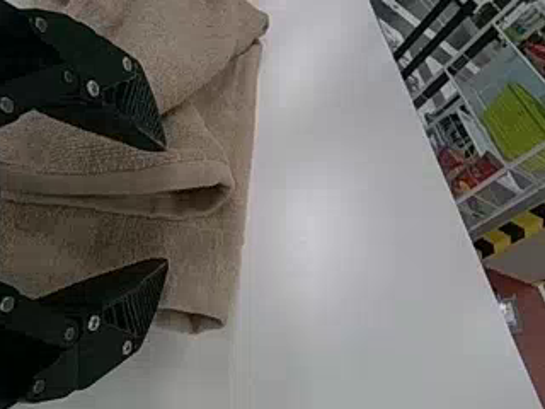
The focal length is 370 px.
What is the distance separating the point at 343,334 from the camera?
0.913 ft

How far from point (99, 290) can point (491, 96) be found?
2.290 metres

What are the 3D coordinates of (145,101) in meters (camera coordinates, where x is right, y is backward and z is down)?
(-0.060, -0.181, -0.049)

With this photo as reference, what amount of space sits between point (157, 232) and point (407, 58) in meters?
4.368

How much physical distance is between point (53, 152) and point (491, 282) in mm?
2554

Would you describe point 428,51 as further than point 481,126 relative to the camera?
Yes

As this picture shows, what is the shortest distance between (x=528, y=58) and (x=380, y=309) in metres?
1.671

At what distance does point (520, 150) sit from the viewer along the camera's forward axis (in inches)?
54.05

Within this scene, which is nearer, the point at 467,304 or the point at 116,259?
the point at 116,259

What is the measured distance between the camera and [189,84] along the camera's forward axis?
292 mm

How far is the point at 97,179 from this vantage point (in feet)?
0.725

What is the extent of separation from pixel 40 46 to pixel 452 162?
5.822 ft

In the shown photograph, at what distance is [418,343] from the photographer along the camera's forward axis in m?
0.316

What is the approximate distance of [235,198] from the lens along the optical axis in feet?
0.919

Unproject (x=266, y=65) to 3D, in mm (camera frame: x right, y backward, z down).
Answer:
(-7, -448, -168)

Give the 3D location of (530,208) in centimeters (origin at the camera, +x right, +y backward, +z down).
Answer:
(139.0, -188.5, 2.3)

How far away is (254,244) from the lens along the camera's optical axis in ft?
0.927

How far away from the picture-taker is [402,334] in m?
0.312

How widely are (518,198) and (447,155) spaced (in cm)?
35.5

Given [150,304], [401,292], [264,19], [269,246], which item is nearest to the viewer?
[150,304]

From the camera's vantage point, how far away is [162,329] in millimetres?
213

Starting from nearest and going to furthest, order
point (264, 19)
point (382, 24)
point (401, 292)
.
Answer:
1. point (401, 292)
2. point (264, 19)
3. point (382, 24)

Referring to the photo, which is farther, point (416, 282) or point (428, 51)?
point (428, 51)
